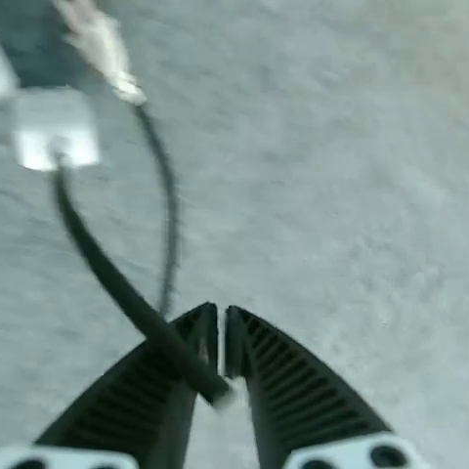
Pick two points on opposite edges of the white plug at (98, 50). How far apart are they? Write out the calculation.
True size ≈ 2.4 cm
Edges: (87, 61), (119, 31)
Apparent size = √((119 - 87)² + (61 - 31)²) = 44 px
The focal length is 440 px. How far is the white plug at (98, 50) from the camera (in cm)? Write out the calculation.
Depth = focal length × true size / apparent size = 440 × 2.4 / 44 = 24.0 cm
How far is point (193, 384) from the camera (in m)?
0.101
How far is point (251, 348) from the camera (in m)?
0.109
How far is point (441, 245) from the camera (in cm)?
32.6
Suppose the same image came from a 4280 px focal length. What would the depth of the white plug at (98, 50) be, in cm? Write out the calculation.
Depth = focal length × true size / apparent size = 4280 × 2.4 / 44 = 233.5 cm
